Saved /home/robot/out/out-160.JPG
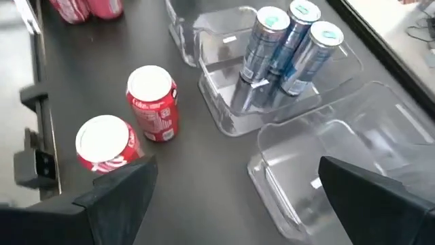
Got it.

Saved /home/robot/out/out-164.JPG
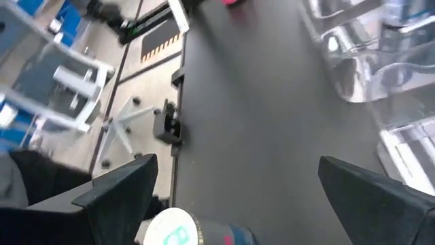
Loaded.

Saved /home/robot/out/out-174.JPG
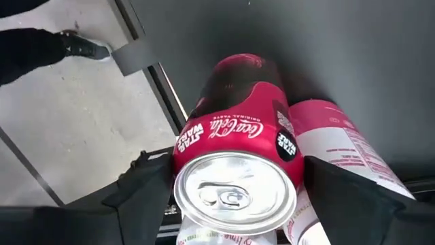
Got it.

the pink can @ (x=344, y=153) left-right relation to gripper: right
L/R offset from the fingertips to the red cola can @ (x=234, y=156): left 4 mm
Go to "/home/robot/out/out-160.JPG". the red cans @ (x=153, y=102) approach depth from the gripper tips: 173 mm
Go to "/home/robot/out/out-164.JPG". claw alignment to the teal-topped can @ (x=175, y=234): left 45 mm and down 90 mm
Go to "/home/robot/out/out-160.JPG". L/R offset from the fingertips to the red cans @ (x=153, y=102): left 92 mm
